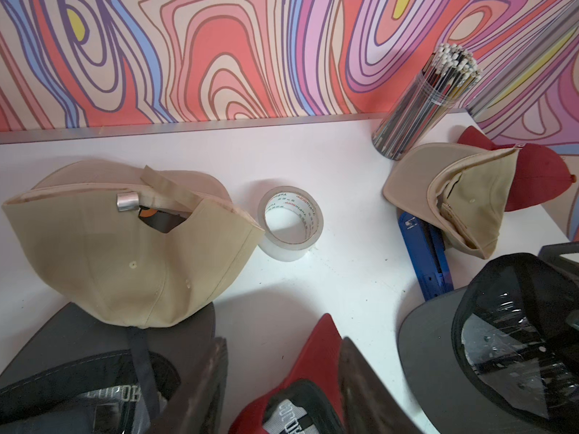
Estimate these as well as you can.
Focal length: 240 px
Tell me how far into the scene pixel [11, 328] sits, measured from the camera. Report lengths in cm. about 24.3 centimeters
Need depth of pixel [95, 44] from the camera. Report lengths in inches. about 11.6 inches
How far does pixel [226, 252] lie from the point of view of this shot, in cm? about 25.9 centimeters
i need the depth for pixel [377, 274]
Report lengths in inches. about 15.7 inches
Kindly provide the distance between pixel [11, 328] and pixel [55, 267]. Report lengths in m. about 0.114 meters
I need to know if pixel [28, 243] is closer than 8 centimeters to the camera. nope
